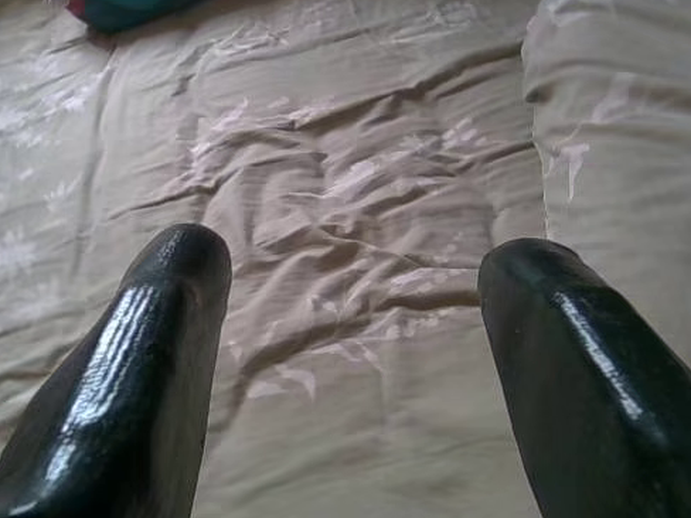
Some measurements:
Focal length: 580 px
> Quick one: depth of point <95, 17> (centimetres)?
94.9 centimetres
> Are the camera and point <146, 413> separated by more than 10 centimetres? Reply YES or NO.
NO
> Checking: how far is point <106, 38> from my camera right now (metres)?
0.967 metres
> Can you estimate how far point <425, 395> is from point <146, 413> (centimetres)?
39.5 centimetres
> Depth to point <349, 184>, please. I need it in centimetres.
61.2 centimetres
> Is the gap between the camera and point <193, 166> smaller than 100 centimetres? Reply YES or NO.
YES
